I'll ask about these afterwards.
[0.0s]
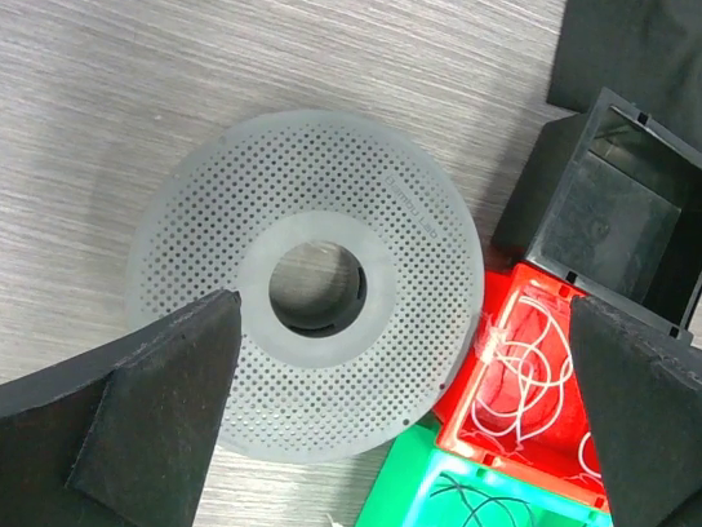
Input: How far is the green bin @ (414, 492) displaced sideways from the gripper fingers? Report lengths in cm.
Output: Right: 0.4 centimeters
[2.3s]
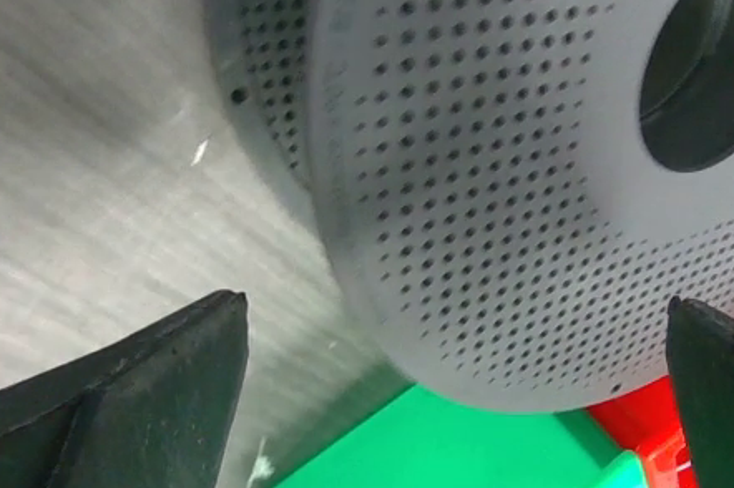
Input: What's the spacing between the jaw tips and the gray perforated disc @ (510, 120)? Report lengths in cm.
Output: 4.2 centimeters
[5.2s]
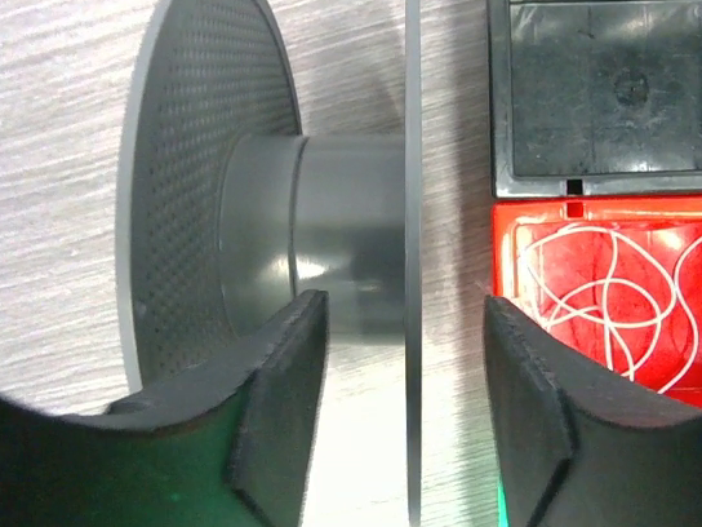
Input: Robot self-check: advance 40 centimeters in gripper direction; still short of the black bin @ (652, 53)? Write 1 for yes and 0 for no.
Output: 0
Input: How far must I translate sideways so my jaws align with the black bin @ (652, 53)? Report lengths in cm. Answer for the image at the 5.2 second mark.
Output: Right: 13.6 centimeters
